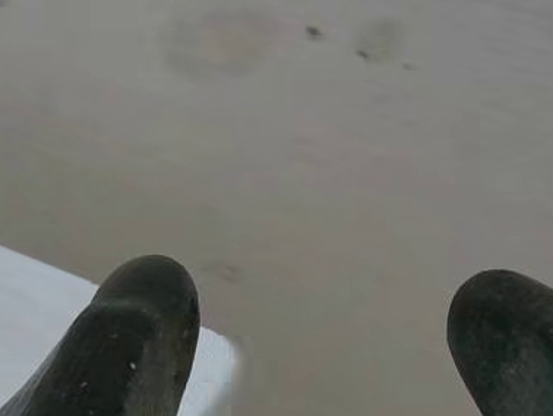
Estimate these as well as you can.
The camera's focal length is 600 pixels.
(1) Please tell me the depth of the surface at (256, 232) as seen from the camera. Answer in inches. No need to be exact. Write numbers in words.
Solution: Seventeen inches
(2) Tell me: the surface at (116, 311) or the surface at (455, 194), which is nearer the camera?
Solution: The surface at (116, 311)
(3) From the camera, how far is the surface at (321, 123) (inches)? No need to be exact. Write numbers in words.
Solution: Fifteen inches
(4) distance from camera to the surface at (533, 2) (inches)? No need to be exact. Write numbers in words.
Solution: Thirteen inches
(5) What is the depth value of the surface at (12, 314) (inches)? No need to be exact. Write numbers in words.
Solution: Twelve inches
(6) In this picture, how far from the camera is the surface at (501, 52) (inches)? No need to be exact. Write numbers in words.
Solution: Thirteen inches
